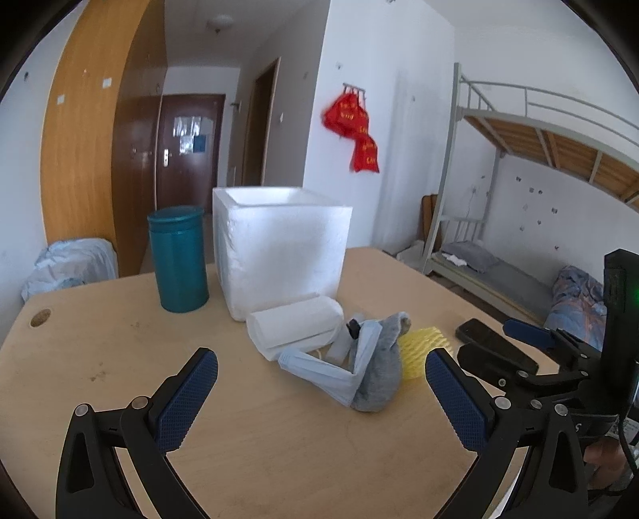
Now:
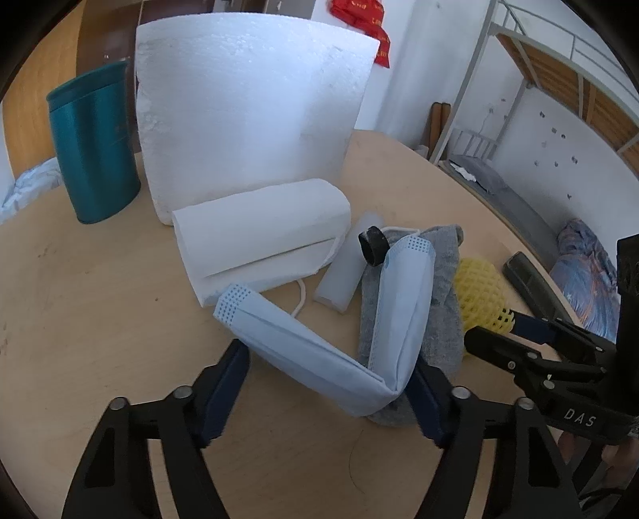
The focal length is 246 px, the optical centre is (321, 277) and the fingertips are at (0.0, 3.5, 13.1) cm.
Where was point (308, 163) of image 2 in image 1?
[318, 286]
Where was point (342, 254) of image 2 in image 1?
[339, 336]
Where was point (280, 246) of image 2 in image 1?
[306, 332]
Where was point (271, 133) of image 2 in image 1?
[298, 271]
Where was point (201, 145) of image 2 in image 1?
[262, 278]
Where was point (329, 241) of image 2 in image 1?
[331, 330]
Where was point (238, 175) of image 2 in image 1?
[280, 294]
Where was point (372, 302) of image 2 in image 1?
[354, 356]
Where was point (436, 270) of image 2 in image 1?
[385, 335]
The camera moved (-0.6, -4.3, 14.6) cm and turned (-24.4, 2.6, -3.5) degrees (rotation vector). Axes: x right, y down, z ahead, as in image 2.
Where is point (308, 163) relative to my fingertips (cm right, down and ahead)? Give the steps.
Same point in image 1: (318, 286)
Lens distortion: too large to triangulate
Depth ≈ 19.1 cm
Right of the camera ≈ -1.1 cm
Down from the camera ≈ -9.6 cm
From the fingertips = (right, down, depth) - fingertips = (-1.1, -9.6, 19.1) - (0.0, 3.5, 13.1) = (-1.1, -13.1, 6.0) cm
Between the fingers? no
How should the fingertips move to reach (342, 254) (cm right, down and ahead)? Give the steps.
Same point in image 1: (339, 336)
Lens distortion: too large to triangulate
Depth ≈ 17.4 cm
Right of the camera = (x - centre x) * depth / focal length = (342 - 321) * 17.4 / 246 = 1.5 cm
Down from the camera = (y - centre y) * depth / focal length = (254 - 277) * 17.4 / 246 = -1.6 cm
From the fingertips = (right, down, depth) - fingertips = (1.5, -1.6, 17.4) - (0.0, 3.5, 13.1) = (1.5, -5.1, 4.3) cm
Between the fingers? no
